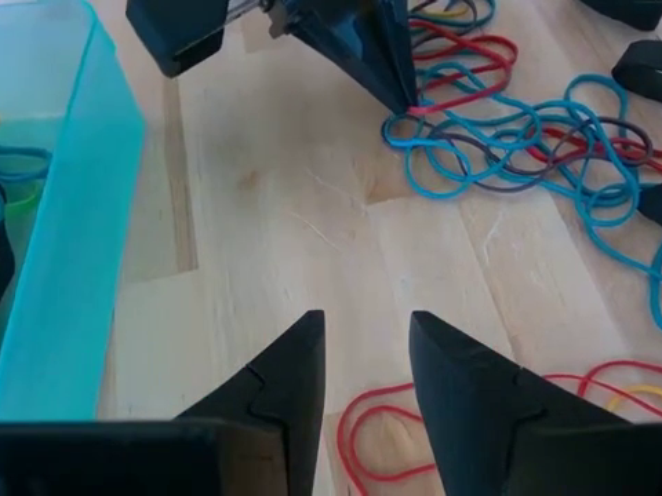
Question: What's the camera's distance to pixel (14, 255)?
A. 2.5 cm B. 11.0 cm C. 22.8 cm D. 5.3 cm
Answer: C.

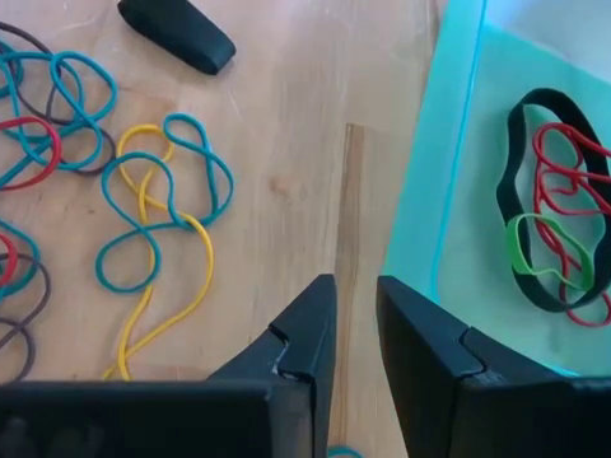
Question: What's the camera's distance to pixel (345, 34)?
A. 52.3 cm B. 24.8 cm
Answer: B.

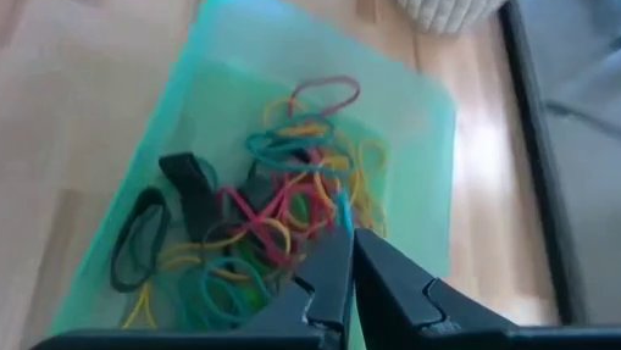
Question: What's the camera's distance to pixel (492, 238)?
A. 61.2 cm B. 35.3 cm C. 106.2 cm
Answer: B.

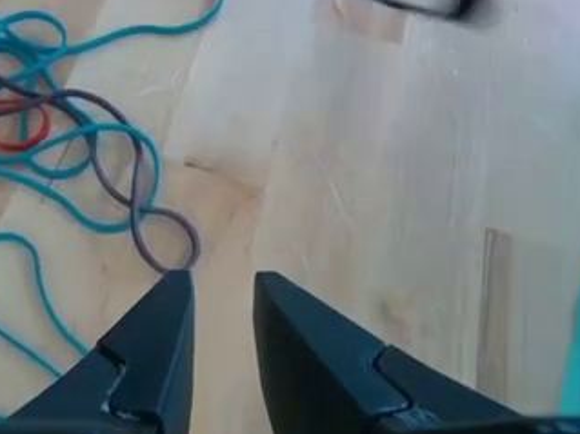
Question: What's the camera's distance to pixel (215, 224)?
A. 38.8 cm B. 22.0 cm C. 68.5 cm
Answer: B.

